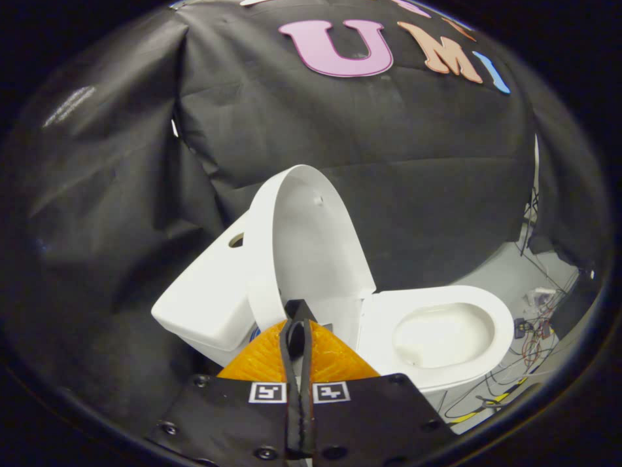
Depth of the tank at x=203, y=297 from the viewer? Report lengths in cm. Looks like 19.6 centimetres.
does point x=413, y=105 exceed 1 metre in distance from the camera no
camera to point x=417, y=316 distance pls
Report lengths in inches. Depth: 18.6 inches.
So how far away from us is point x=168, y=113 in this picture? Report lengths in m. It's roughly 0.358 metres from the lens.
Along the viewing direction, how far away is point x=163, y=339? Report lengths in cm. About 25.0 centimetres from the camera.
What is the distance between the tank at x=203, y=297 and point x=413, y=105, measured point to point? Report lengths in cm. It's about 71.9 centimetres.
